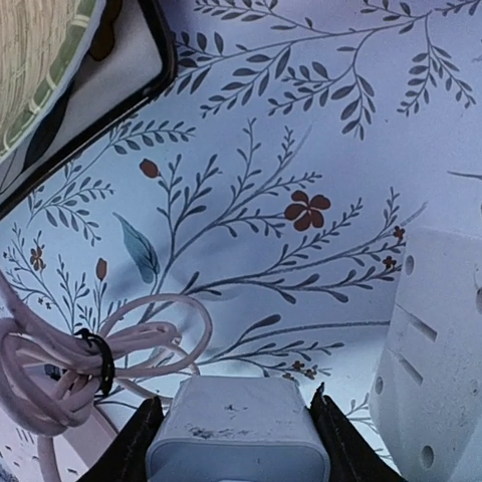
Q1. To end up at the adapter near (464, 351), should the plug near (237, 433) be nudged left or right?
A1. right

Q2. As seen in this image, should the gripper go down or up to line up with the adapter near (464, 351)?
A2. up

Q3. In the image, should the adapter near (464, 351) move up or down to reach the plug near (237, 433)?
A3. down

